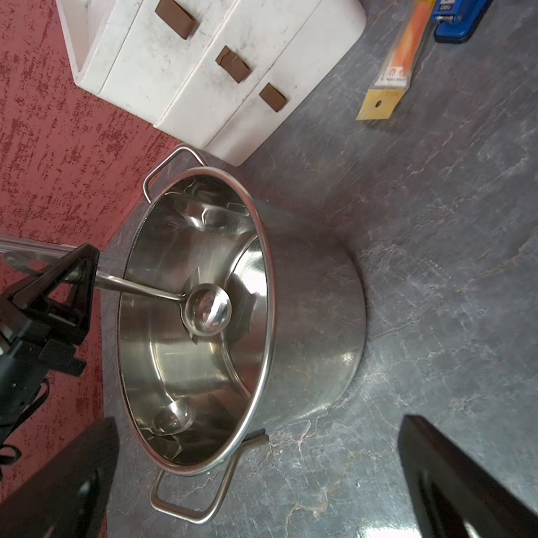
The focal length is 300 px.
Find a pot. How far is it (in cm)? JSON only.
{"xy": [236, 378], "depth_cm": 42.8}
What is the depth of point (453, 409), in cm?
26.5
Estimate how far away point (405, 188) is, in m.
0.319
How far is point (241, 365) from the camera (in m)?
0.428
